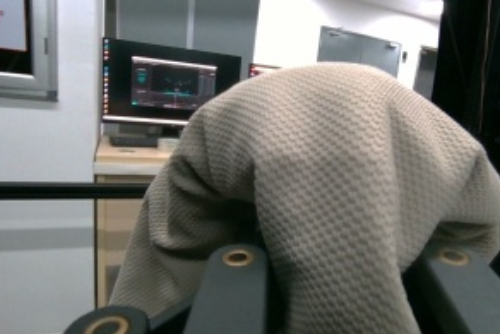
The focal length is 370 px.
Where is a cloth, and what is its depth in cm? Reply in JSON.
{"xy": [331, 221], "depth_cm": 7.0}
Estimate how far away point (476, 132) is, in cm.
146.8
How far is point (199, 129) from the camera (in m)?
0.089
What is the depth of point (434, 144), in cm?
7.6
